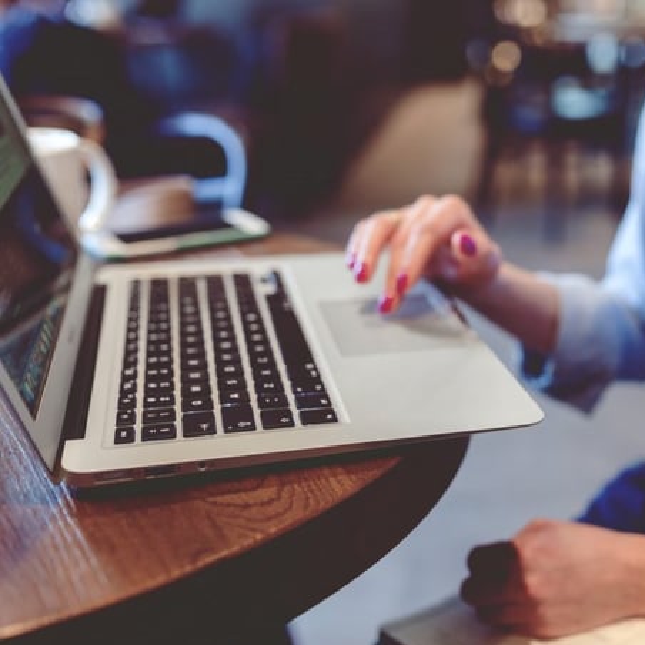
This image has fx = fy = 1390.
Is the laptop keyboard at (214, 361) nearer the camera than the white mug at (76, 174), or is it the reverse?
The laptop keyboard.
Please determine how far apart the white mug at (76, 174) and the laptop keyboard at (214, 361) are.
30.8 cm.
